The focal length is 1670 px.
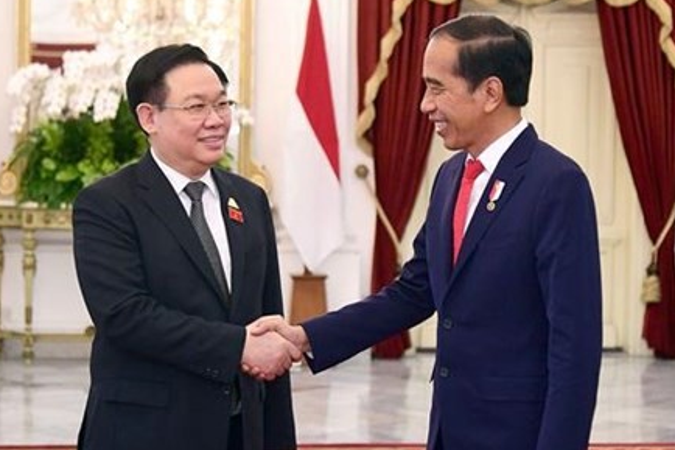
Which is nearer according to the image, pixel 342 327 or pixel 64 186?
pixel 342 327

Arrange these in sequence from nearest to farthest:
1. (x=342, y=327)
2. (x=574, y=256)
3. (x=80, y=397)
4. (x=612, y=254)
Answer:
(x=574, y=256)
(x=342, y=327)
(x=80, y=397)
(x=612, y=254)

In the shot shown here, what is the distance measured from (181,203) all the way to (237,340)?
1.14 feet

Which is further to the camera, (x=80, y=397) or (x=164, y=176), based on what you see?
(x=80, y=397)

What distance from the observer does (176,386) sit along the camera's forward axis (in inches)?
144

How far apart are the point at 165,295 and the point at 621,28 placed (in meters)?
7.95

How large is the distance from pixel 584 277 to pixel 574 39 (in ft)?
27.2

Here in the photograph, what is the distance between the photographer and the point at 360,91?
434 inches

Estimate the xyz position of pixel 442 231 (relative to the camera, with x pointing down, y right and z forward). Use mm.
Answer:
(14, 228, 3629)

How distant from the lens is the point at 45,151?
1027 centimetres

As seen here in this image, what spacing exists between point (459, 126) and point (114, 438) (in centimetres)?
100

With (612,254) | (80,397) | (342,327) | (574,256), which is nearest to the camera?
(574,256)

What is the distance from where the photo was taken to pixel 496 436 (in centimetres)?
347

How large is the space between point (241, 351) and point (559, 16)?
8.18 metres

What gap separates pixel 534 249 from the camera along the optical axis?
3442 mm

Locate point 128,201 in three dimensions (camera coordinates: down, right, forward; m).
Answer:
(-0.05, -0.46, 3.68)

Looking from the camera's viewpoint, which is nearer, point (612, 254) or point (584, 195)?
point (584, 195)

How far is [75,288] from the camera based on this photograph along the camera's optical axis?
1075cm

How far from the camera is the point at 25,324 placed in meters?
10.6

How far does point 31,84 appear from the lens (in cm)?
1038

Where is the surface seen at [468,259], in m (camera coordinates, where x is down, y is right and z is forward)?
(0.07, 0.28, 3.51)

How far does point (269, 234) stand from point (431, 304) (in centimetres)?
42

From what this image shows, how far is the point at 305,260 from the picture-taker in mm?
10687
